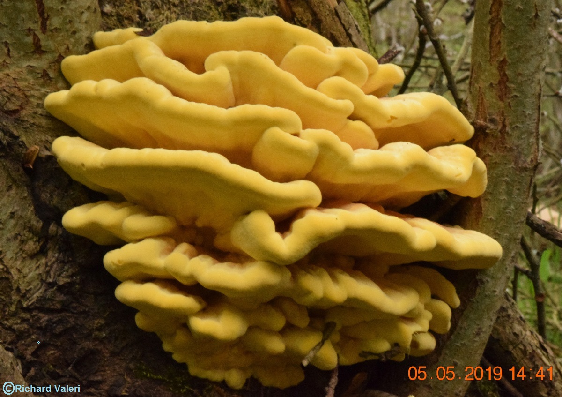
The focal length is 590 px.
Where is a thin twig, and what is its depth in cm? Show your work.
Position in the image: (536, 286)
Endpoints: (523, 235), (545, 337)
Size in the image = sqrt((545 - 523)**2 + (337 - 235)**2) = 104 px
Actual size ~ 13.3 cm
Depth = focal length * actual size / size in the image = 590 * 13.3 / 104 = 75.5 cm
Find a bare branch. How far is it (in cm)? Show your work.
Position in the image: (417, 57)
Endpoints: (403, 93), (422, 22)
Size in the image = sqrt((422 - 403)**2 + (93 - 22)**2) = 73 px
Actual size ~ 9.8 cm
Depth = focal length * actual size / size in the image = 590 * 9.8 / 73 = 79.2 cm
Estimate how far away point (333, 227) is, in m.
0.473
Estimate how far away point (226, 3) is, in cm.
65.3
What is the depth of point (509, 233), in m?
0.611
